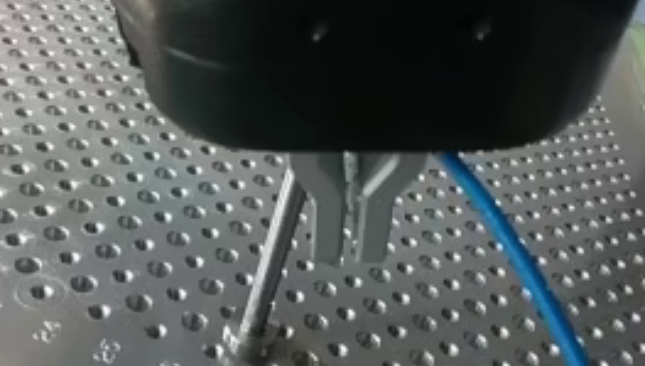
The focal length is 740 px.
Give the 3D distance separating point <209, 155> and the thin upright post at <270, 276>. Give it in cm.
12.2 centimetres

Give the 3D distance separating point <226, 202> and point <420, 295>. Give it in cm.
9.0 centimetres

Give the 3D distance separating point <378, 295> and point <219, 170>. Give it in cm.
9.8 centimetres

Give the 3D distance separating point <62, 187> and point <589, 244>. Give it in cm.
24.8 centimetres

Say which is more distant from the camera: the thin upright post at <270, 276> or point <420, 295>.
point <420, 295>

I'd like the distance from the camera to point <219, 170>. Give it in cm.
33.9 centimetres

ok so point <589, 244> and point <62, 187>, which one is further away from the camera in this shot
point <589, 244>

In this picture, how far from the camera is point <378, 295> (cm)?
29.0 centimetres

